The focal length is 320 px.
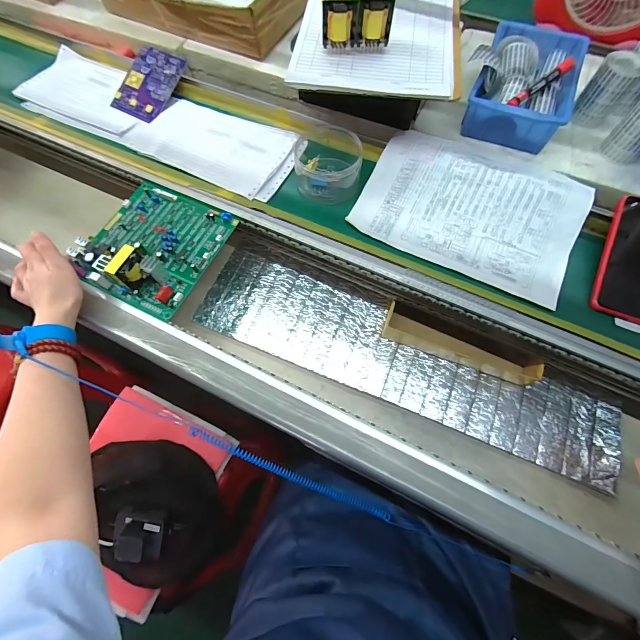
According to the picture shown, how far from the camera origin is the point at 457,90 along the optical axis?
1.333 ft

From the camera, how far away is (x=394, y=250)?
44.2 centimetres

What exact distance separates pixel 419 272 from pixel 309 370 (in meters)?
0.214

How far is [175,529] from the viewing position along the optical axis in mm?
555

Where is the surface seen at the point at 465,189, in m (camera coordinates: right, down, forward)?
(0.209, -0.188, 0.463)

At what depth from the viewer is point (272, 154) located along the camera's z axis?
51.3cm

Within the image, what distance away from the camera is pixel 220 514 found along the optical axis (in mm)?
607

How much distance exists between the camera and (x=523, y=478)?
435 mm

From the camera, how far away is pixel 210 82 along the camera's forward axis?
609 millimetres

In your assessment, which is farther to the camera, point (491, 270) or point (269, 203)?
point (269, 203)

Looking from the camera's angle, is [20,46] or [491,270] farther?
[20,46]

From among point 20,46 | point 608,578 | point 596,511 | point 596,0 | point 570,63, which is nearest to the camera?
point 608,578

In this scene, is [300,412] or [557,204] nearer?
[300,412]

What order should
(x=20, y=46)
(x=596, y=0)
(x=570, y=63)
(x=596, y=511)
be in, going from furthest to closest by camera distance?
(x=20, y=46) → (x=596, y=0) → (x=570, y=63) → (x=596, y=511)

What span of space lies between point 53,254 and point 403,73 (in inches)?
19.11

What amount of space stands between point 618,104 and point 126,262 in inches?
28.14

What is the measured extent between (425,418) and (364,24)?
1.715ft

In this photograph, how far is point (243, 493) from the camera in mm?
648

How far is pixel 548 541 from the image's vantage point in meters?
0.318

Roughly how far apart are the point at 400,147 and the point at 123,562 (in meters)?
0.773

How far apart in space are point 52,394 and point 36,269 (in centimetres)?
16.2

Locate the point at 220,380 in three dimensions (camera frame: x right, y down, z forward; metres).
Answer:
(-0.117, 0.070, 0.379)

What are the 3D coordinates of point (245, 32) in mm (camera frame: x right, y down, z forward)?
(-120, -466, 524)
